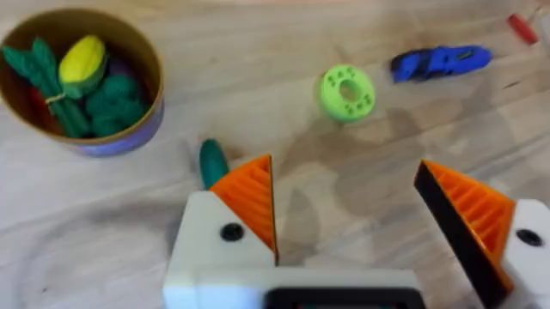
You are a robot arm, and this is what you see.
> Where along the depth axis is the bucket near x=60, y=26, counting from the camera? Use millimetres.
Around 310mm
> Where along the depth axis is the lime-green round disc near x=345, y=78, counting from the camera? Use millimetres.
Around 475mm
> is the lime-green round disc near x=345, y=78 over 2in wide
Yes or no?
Yes
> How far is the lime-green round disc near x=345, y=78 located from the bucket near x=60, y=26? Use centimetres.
Around 36.0cm
